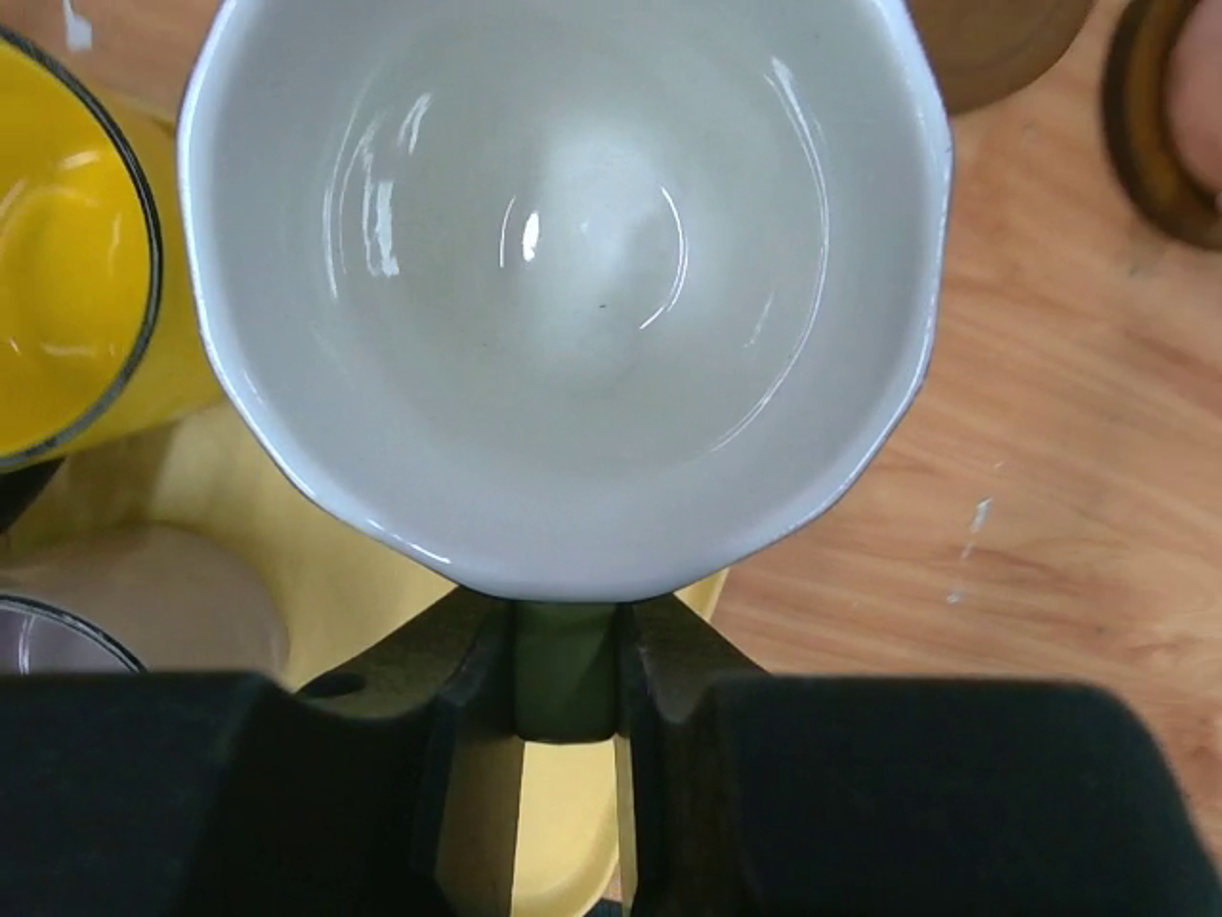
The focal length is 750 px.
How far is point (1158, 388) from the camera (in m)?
0.275
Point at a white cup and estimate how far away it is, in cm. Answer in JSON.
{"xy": [566, 277], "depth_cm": 10.9}
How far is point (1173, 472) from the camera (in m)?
0.280
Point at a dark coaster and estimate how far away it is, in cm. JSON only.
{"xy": [986, 46], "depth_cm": 23.9}
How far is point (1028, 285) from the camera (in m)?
0.262
